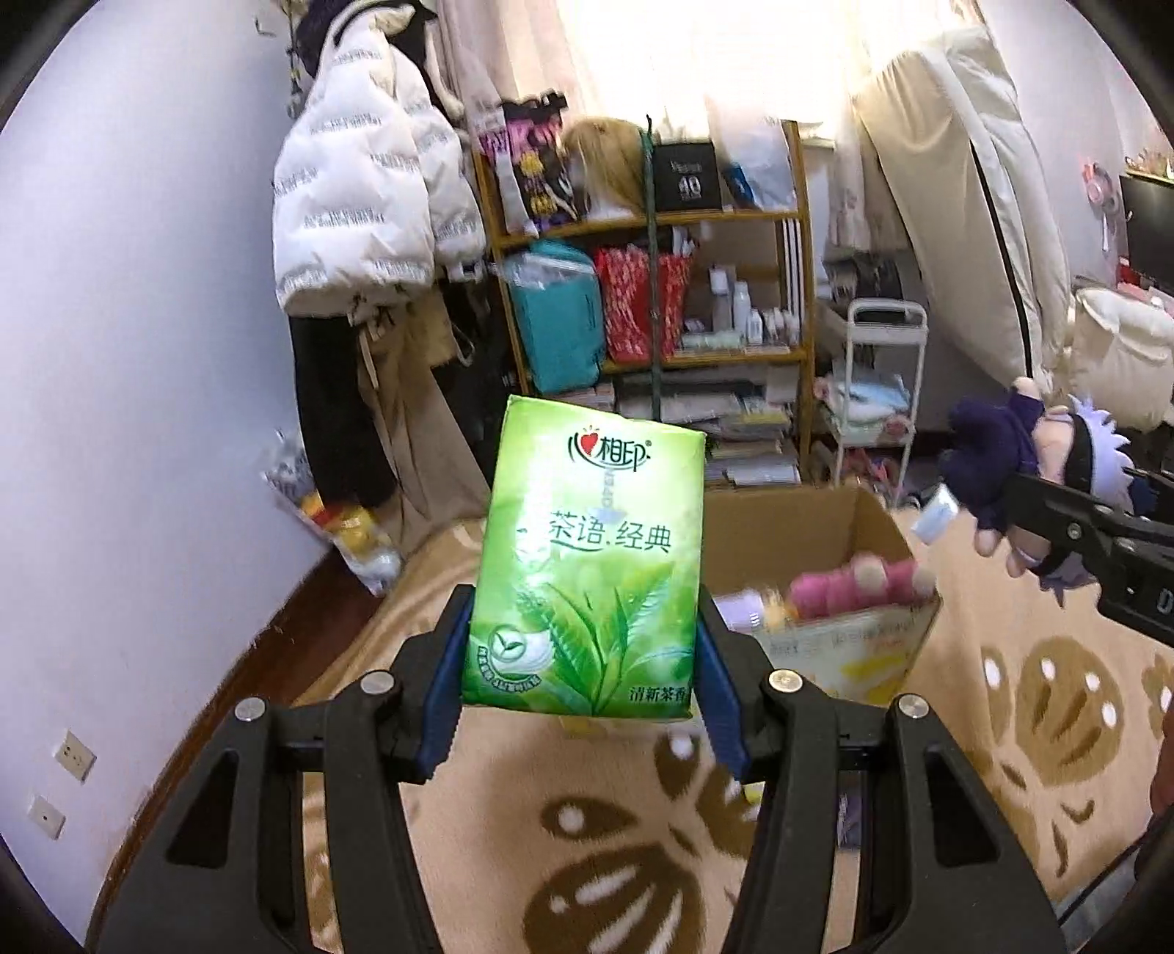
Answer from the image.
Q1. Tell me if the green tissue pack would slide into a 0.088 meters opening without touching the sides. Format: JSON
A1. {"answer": true}

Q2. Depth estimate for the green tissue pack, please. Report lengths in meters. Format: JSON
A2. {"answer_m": 0.097}

